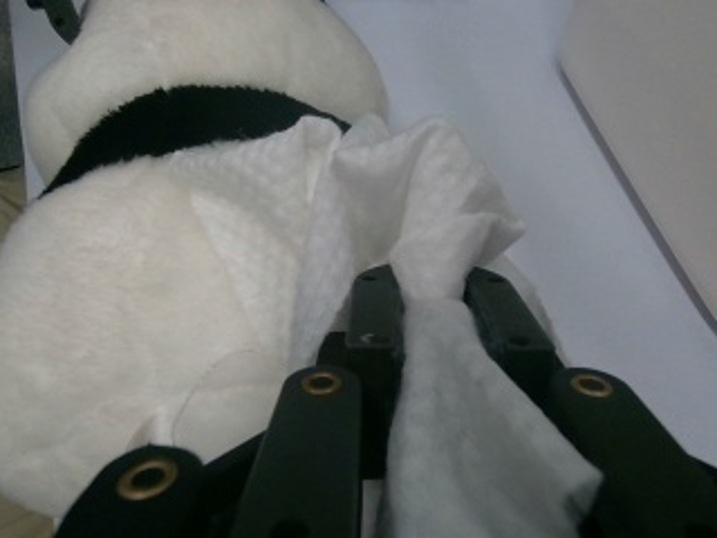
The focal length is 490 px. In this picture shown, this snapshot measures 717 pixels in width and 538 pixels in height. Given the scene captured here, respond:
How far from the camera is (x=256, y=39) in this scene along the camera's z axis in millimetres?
167

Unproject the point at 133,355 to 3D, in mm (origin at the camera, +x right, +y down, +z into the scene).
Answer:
(-52, 20, 115)

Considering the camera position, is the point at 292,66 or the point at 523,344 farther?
the point at 292,66

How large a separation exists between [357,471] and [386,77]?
0.302 m

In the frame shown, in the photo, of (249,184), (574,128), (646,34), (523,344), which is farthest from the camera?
(574,128)

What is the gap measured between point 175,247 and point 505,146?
0.224 m

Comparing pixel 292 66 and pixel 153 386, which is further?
pixel 292 66

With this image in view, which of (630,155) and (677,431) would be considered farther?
(630,155)

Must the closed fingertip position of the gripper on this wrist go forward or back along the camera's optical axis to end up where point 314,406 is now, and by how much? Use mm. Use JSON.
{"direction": "back", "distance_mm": 46}

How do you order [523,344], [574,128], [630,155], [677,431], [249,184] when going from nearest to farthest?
1. [523,344]
2. [249,184]
3. [677,431]
4. [630,155]
5. [574,128]

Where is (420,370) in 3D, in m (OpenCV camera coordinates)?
(0.010, 0.016, 0.077)

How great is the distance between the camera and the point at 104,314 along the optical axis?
13.1 cm

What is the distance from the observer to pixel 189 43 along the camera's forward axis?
0.529ft

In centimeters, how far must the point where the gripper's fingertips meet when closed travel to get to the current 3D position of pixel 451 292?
1.4

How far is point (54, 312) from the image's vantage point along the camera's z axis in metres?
0.138

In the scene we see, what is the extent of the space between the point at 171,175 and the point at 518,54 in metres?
0.279

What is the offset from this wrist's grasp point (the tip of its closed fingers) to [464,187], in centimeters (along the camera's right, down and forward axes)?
(1.3, -2.7, 0.9)

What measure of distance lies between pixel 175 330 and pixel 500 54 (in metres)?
0.305

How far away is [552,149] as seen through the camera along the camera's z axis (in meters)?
0.293

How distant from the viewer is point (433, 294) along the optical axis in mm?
97

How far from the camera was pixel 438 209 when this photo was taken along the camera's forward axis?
0.119 m

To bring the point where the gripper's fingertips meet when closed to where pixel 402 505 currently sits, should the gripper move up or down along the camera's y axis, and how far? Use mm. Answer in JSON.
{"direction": "down", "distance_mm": 23}

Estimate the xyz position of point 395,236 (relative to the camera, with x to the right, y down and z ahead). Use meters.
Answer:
(0.010, -0.009, 0.128)

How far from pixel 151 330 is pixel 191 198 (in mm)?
40

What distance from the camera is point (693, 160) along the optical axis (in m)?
0.224

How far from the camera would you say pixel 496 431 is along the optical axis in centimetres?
6.4
